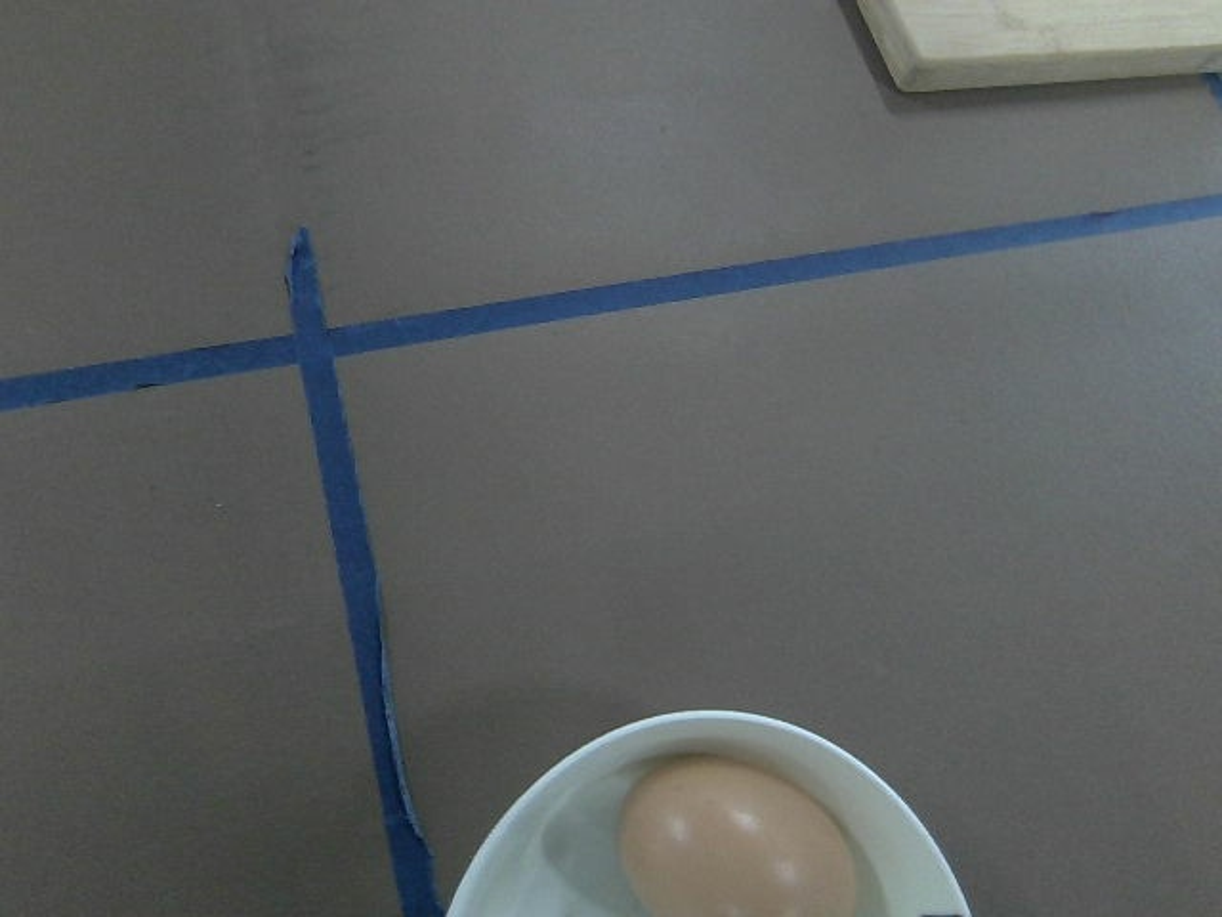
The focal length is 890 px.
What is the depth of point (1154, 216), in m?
0.352
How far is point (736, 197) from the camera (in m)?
0.315
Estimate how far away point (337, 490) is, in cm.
25.0
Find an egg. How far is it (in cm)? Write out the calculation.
Location: (722, 839)
Opposite edges: (619, 835), (842, 835)
Apparent size = 842 − 619 = 223 px
Real size ≈ 5.2 cm
Distance = focal length × real size / apparent size = 890 × 5.2 / 223 = 20.8 cm
